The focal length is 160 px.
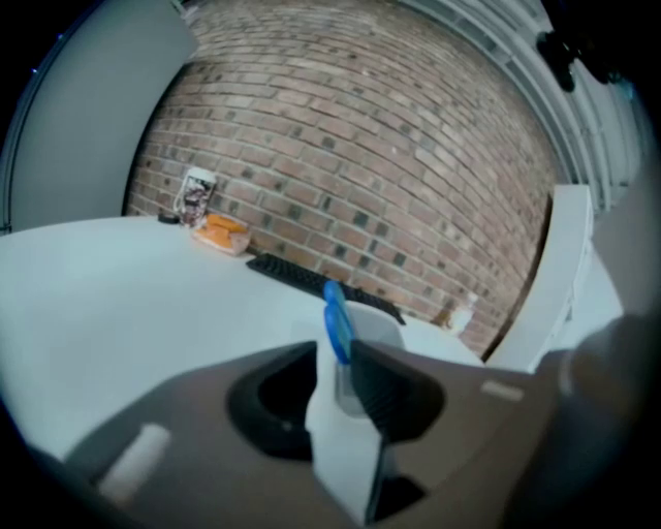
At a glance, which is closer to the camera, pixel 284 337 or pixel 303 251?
pixel 284 337

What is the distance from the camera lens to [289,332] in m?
0.23

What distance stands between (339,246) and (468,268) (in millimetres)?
543

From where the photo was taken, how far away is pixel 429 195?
442mm

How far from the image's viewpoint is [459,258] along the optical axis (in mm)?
504

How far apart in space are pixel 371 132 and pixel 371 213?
0.26 m

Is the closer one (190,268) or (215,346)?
(215,346)

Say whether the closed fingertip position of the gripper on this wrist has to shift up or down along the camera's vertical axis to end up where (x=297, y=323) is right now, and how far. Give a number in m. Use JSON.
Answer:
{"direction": "down", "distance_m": 0.047}

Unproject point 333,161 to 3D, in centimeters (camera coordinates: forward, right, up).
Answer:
(40.7, 0.5, 30.2)

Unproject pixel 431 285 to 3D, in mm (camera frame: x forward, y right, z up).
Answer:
(523, 374, -79)

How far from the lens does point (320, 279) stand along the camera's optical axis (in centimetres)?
42.5

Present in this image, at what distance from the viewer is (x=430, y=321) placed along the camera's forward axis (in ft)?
1.85

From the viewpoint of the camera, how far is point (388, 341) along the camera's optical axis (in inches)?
7.12

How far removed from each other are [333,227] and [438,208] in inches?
14.53

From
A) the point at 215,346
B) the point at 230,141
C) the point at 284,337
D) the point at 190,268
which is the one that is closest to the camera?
the point at 215,346

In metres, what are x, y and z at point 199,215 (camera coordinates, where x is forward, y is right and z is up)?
(0.375, -0.394, 0.148)

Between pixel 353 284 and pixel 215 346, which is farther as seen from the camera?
pixel 353 284

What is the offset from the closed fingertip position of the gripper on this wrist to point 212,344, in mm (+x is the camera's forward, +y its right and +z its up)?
(34, -147, -40)

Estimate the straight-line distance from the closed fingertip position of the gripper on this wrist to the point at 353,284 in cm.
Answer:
39.8

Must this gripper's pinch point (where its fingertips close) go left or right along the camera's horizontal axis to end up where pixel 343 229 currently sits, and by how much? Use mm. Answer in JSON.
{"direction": "right", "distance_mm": 28}

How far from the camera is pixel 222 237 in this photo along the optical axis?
34.6 cm

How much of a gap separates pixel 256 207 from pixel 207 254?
20.3 centimetres

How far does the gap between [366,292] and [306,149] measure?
1.533 feet

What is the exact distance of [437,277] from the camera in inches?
20.31

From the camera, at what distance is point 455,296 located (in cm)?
54.4

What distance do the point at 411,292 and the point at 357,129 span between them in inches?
22.55

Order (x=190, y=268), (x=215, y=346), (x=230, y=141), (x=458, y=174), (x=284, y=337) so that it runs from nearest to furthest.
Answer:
(x=215, y=346) → (x=284, y=337) → (x=190, y=268) → (x=230, y=141) → (x=458, y=174)
